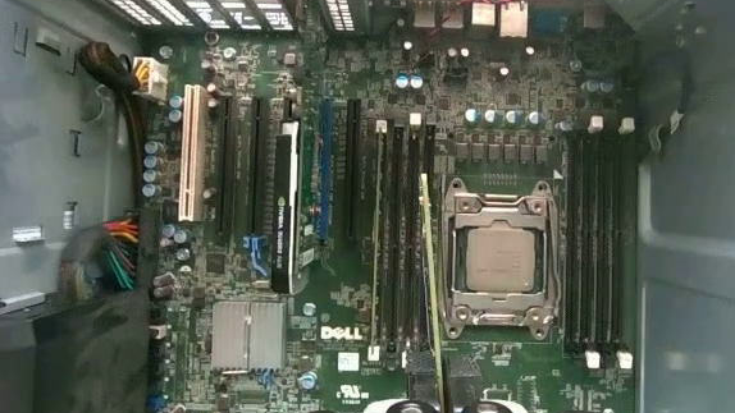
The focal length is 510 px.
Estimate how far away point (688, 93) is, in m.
0.28
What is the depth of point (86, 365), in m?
0.24
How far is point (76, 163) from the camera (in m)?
0.27
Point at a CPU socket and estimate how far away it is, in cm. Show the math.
Position in the image: (500, 238)
Endpoints: (498, 324), (500, 194)
Size in pixels = sqrt((500 - 498)^2 + (324 - 194)^2) = 130 px
Real size: about 8.3 cm
Depth = focal length * real size / size in pixels = 510 * 8.3 / 130 = 32.6 cm
